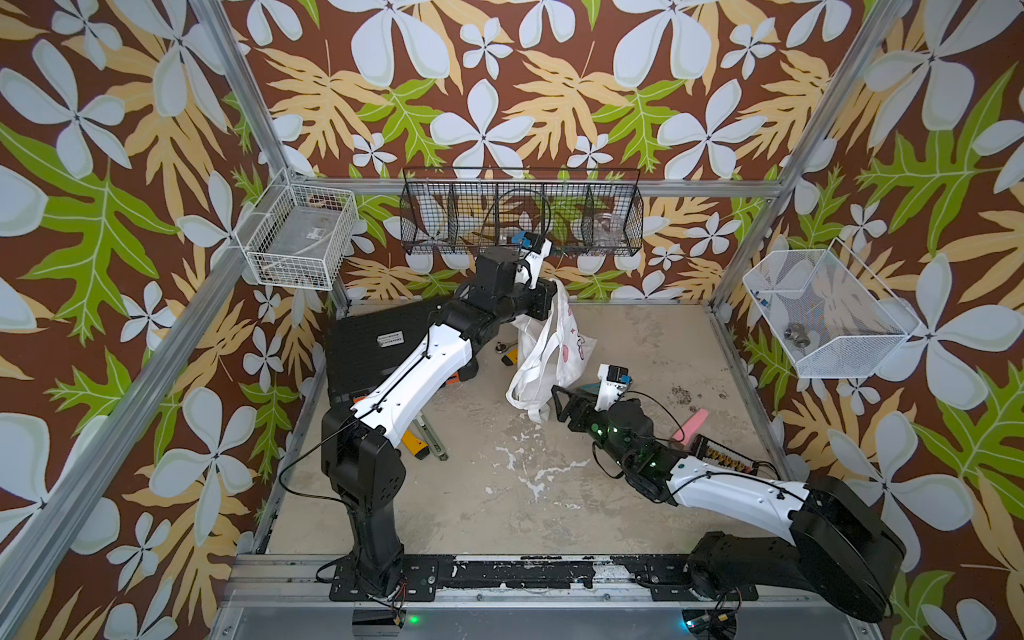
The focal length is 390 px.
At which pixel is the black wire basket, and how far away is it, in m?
(572, 212), 0.993 m
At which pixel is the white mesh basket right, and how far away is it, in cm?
(827, 311), 82.9 cm
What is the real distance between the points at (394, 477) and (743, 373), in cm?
104.0
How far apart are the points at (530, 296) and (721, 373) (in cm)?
68.6
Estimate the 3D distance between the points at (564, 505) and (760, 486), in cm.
43.8
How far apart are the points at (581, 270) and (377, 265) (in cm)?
61.0
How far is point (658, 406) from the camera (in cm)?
73.1
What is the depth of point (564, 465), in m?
0.905
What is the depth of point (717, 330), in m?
1.202
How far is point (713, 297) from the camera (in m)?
1.248
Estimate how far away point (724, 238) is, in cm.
109.6
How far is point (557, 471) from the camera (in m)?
0.897
